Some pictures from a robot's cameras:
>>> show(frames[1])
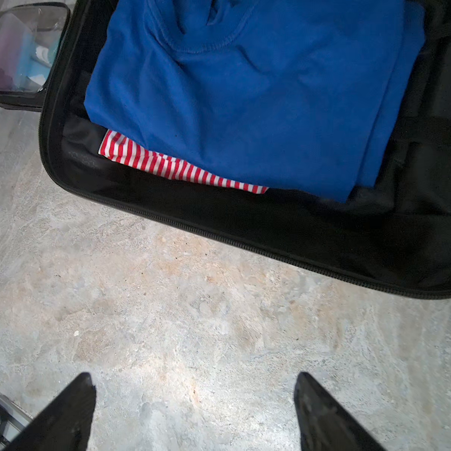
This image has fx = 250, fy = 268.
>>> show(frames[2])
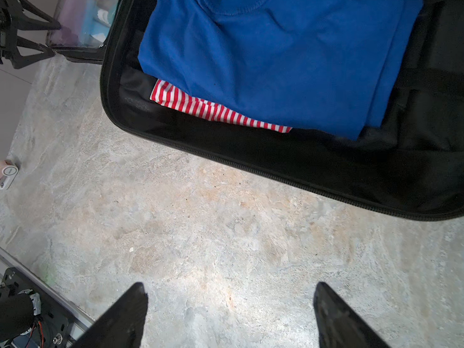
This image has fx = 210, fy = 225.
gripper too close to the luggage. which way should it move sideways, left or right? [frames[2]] left
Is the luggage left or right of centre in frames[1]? right
